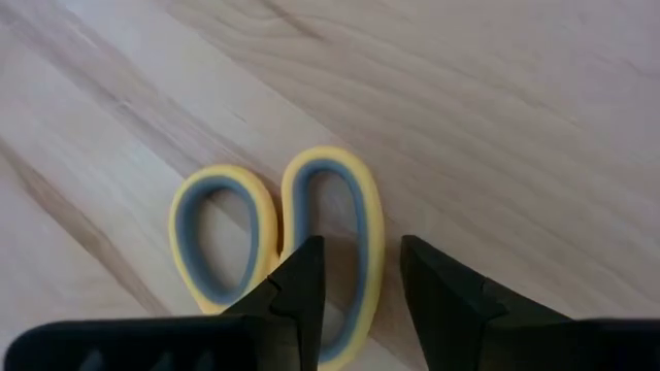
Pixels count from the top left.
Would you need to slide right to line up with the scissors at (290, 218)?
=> Nope.
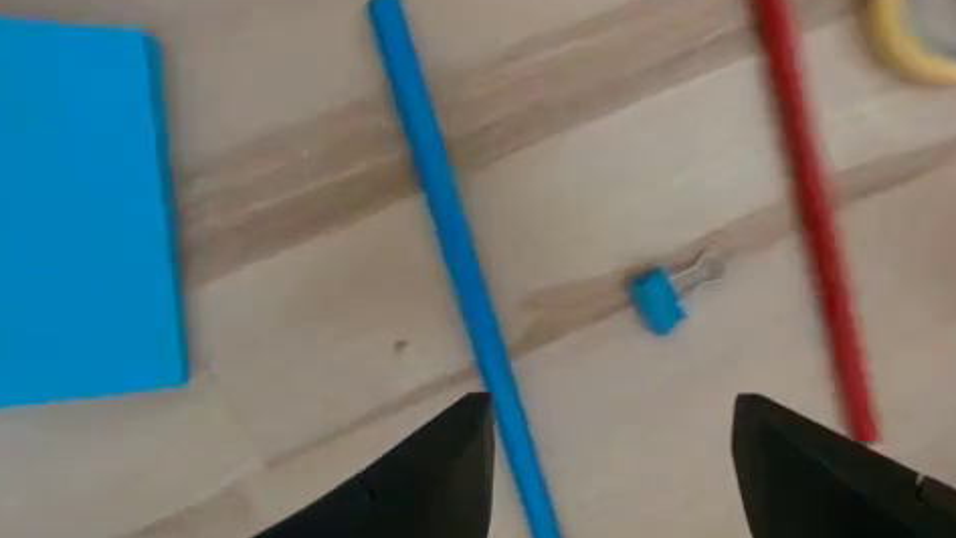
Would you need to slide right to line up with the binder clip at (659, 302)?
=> Yep.
